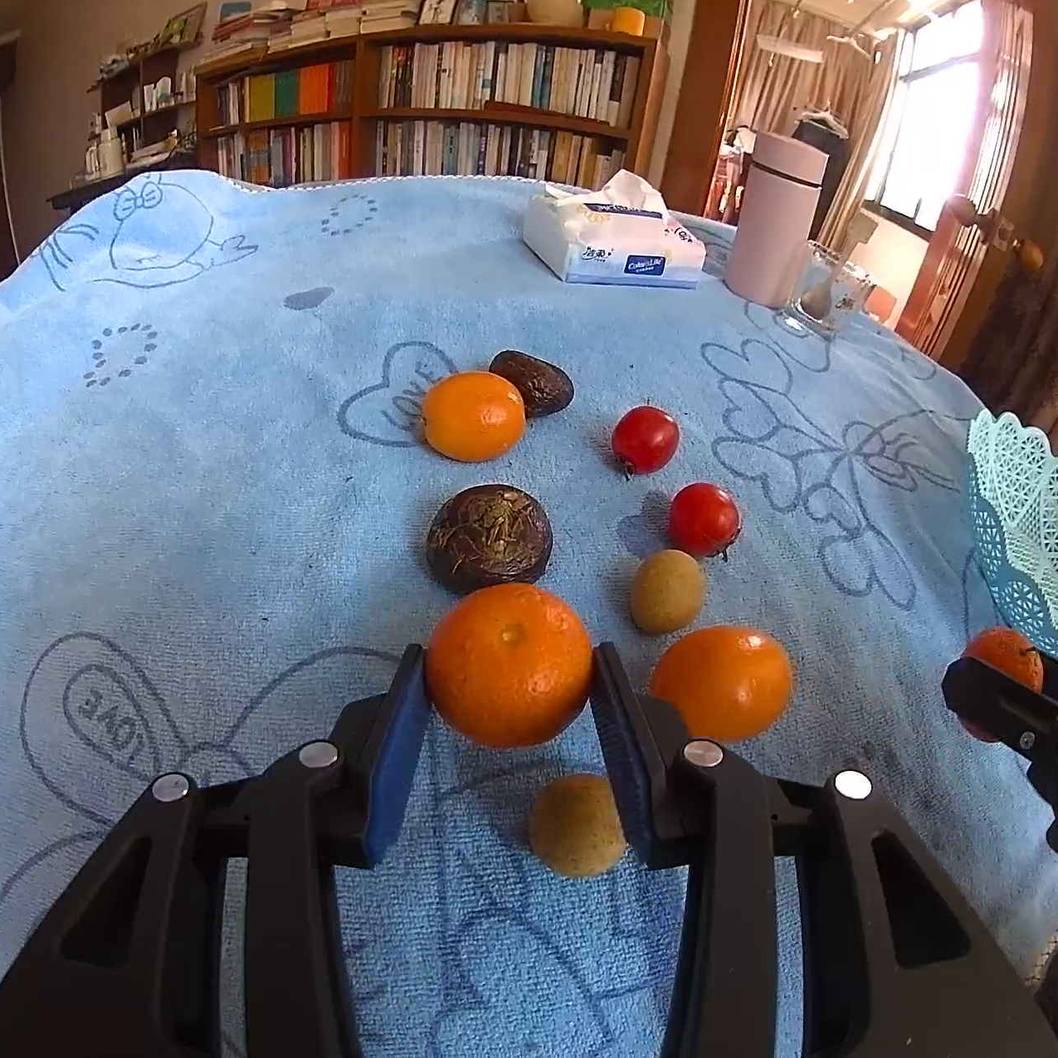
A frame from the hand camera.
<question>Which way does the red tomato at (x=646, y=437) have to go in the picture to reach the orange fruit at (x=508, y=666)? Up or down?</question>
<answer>down</answer>
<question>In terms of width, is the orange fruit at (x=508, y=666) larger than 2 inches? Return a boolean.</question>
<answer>false</answer>
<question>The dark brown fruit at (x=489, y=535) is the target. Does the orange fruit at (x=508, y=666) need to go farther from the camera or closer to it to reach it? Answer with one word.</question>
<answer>farther</answer>
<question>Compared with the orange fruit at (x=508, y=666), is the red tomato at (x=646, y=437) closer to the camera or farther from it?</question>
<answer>farther</answer>
